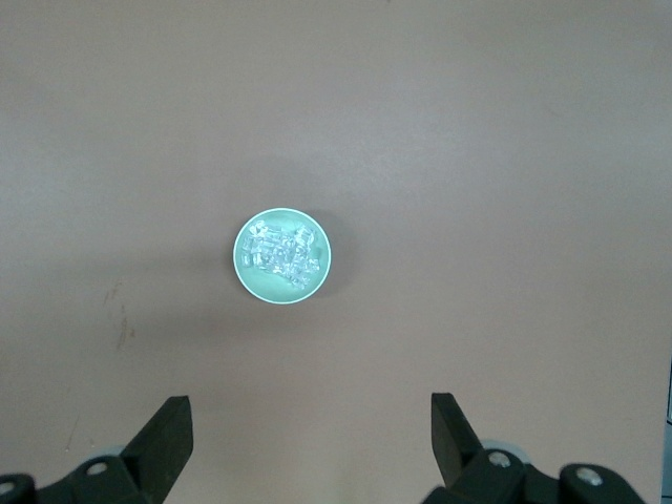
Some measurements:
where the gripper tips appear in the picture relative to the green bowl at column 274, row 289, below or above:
below
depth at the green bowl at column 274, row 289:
59.2 cm
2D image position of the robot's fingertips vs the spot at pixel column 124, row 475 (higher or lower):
higher
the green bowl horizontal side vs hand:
left
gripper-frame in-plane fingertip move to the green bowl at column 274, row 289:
left 7.8 cm, then down 4.2 cm
